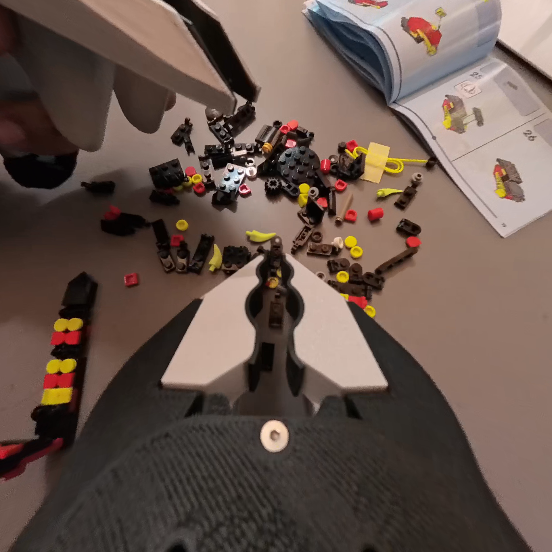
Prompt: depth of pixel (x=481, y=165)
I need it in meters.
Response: 0.172 m.

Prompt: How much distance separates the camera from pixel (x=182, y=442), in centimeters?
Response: 4.9 cm.

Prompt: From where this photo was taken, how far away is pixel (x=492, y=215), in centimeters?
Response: 16.2 cm.

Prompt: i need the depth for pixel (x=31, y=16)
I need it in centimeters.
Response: 6.0 cm.

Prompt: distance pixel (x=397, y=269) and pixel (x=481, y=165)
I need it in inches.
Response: 4.2 in.

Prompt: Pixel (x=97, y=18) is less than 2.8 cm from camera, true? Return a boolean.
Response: False

